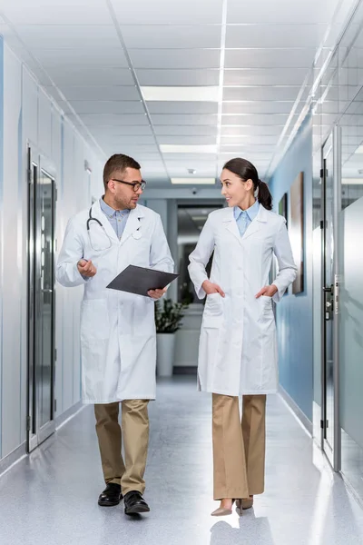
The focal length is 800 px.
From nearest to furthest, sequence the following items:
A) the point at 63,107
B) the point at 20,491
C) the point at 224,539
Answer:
1. the point at 224,539
2. the point at 20,491
3. the point at 63,107

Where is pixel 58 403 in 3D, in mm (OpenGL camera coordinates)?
(-954, -1017, -6172)

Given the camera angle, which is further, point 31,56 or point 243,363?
point 31,56

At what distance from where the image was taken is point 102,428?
3.59 m

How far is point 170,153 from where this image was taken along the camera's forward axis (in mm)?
8312

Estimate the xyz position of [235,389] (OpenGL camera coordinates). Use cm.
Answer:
(23, -49, -332)

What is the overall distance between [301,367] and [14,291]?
9.52ft

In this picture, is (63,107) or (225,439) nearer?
(225,439)

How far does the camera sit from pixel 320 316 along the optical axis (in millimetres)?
5066

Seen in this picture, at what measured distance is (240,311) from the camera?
3365mm

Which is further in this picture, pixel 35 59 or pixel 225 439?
pixel 35 59

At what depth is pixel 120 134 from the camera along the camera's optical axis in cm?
738

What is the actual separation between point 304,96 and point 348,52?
1757mm

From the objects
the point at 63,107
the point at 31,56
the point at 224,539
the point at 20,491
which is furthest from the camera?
the point at 63,107

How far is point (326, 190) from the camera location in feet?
15.9

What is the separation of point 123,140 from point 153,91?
188 cm

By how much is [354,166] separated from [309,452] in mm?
2016

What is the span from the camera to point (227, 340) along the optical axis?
336 centimetres

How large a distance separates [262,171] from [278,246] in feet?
20.0

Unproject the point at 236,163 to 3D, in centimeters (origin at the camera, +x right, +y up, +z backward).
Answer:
(24, 47, -348)

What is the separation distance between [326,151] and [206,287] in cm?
181

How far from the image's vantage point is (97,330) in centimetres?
347

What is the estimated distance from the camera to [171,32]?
4430 mm
